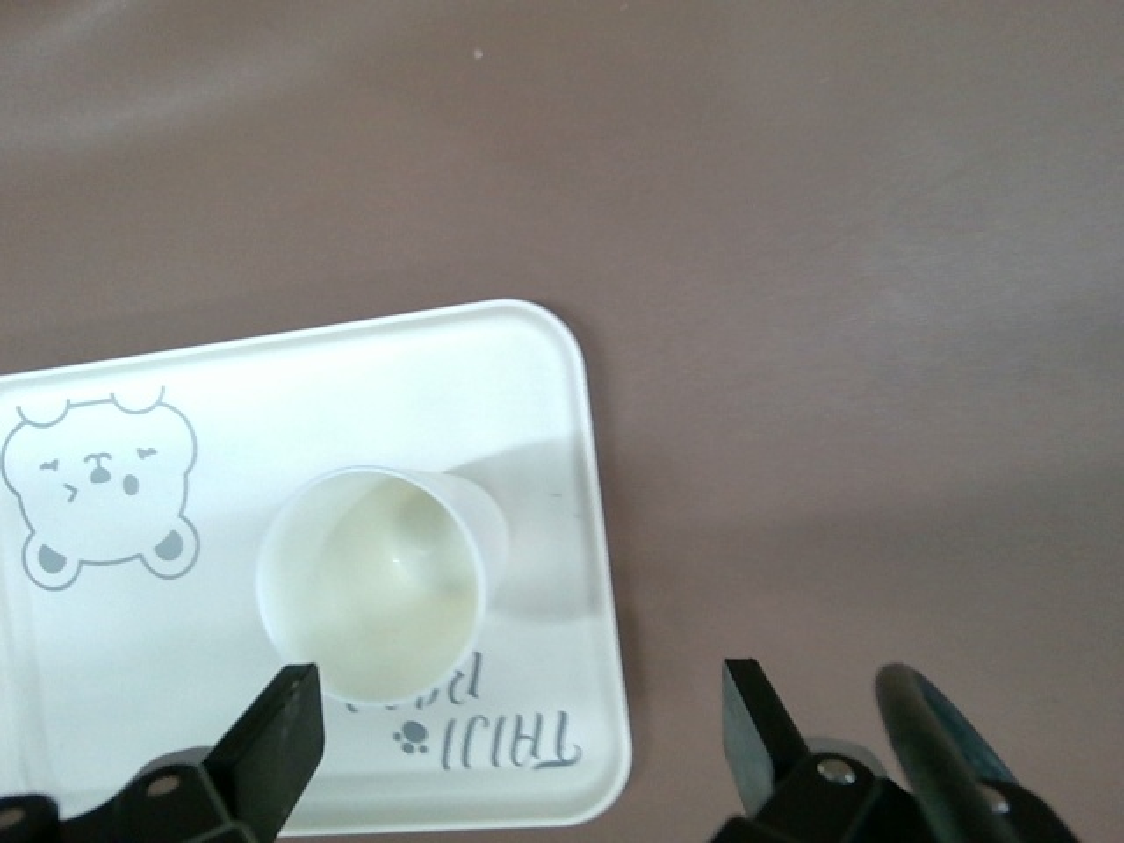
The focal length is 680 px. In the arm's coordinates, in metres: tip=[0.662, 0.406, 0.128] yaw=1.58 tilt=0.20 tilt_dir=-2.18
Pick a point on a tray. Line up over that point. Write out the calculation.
Tray: pixel (150, 466)
Where the gripper would land: (584, 565)
Gap right in the picture ≈ -0.207 m
Gap up in the picture ≈ 0.042 m
Picture right, in the arm's axes = (cos(yaw), sin(yaw)) = (cos(1.58), sin(1.58)) = (-0.009, 1.000)
Picture up, in the arm's axes = (-sin(yaw), cos(yaw)) = (-1.000, -0.009)
Move = gap right * picture right + gap up * picture up = -0.207 * (-0.009, 1.000) + 0.042 * (-1.000, -0.009) = (-0.040, -0.207) m
New position = tip + move = (0.662, 0.406) + (-0.040, -0.207) = (0.622, 0.199) m
Distance to move = sqrt((-0.040)^2 + (-0.207)^2) = 0.211 m
Lined up before the move (within 0.02 m)? 0.211 >= 0.02, so no
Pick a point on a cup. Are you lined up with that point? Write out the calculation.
Cup: pixel (380, 561)
Where the gripper would land: (584, 565)
Gap right in the picture ≈ -0.090 m
Gap up in the picture ≈ 0.000 m
Picture right, in the arm's axes = (cos(yaw), sin(yaw)) = (cos(1.58), sin(1.58)) = (-0.009, 1.000)
Picture up, in the arm's axes = (-sin(yaw), cos(yaw)) = (-1.000, -0.009)
Move = gap right * picture right + gap up * picture up = -0.090 * (-0.009, 1.000) + 0.000 * (-1.000, -0.009) = (0.001, -0.090) m
New position = tip + move = (0.662, 0.406) + (0.001, -0.090) = (0.663, 0.316) m
Distance to move = sqrt(0.001^2 + (-0.090)^2) = 0.090 m
Lined up (within 0.02 m)? 0.090 >= 0.02, so no
